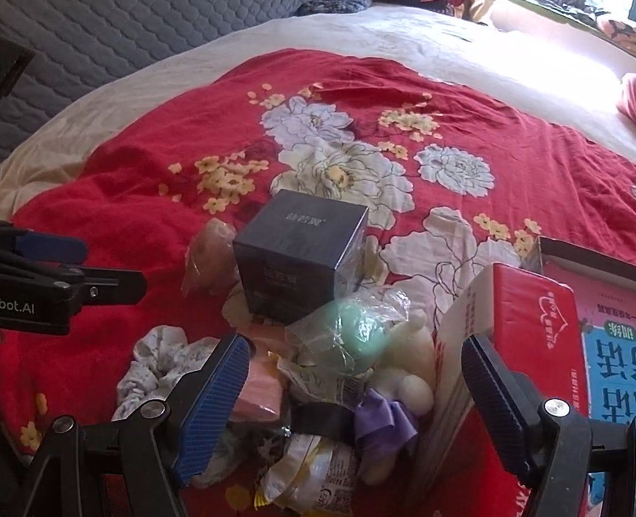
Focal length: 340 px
how much farther the dark box at pixel (301, 255) is than the cream plush at pixel (410, 367) (mm) = 30
point-to-point distance the cream plush at pixel (410, 367)–the green ball at pixel (359, 330) (mm) = 41
closer to camera (the purple bow at pixel (384, 422) vs the green ball at pixel (359, 330)) = purple bow
dist the red tissue pack at pixel (526, 328) to the dark box at pixel (301, 255) (mm) = 138
the red tissue pack at pixel (526, 328)/the spot at (388, 39) farther from lens = spot at (388, 39)
